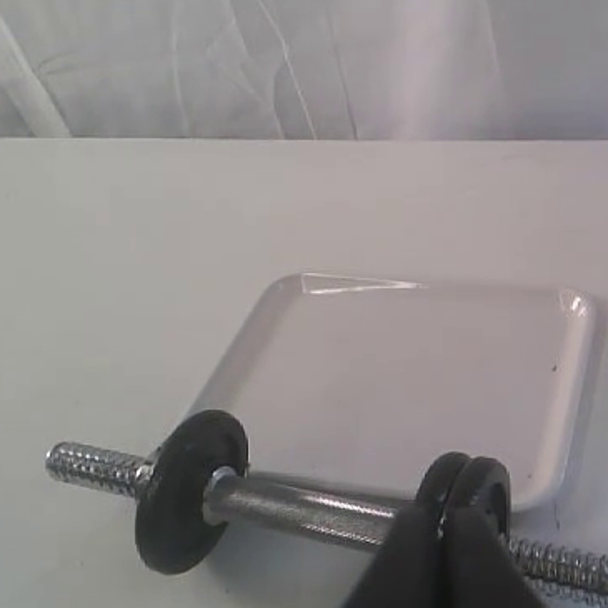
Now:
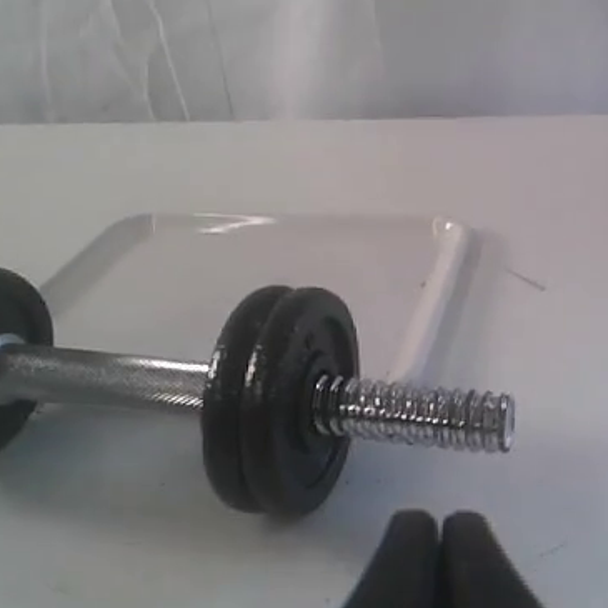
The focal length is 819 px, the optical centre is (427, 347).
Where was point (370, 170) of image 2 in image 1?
[495, 211]
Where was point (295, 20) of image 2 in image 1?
[416, 42]
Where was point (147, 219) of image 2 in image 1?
[297, 279]
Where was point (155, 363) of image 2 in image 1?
[343, 503]
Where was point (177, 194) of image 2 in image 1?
[318, 240]
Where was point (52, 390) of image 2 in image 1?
[260, 520]
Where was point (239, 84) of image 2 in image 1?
[361, 99]
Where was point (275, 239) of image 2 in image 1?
[414, 304]
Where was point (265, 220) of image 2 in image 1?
[408, 285]
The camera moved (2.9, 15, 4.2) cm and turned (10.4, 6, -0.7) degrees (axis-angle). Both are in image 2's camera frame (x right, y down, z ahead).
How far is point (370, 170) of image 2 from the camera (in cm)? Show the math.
Same point in image 1: (495, 211)
Lens distortion: small
With the camera's turn undone = (495, 211) rotated by (-10.4, -6, 0.7) degrees = (409, 362)
Parallax in y = 362 - 170 = 192 px
Pixels from centre = 362 - 347 = 15 px
Depth = (focal length · move down - pixels from centre · move ahead) / parallax = (819 · 15 - 15 · 4.2) / 192 = (12285 - 63) / 192 = 12222 / 192 = 63.7 cm
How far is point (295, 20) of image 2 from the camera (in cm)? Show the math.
Same point in image 1: (416, 42)
Lens distortion: small
With the camera's turn undone = (416, 42) rotated by (-10.4, -6, 0.7) degrees = (335, 200)
Parallax in y = 200 - 20 = 180 px
Pixels from centre = 200 - 347 = -147 px
Depth = (focal length · move down - pixels from centre · move ahead) / parallax = (819 · 15 - (-147) · 4.2) / 180 = (12285 - (-617.4)) / 180 = 12902.4 / 180 = 71.7 cm
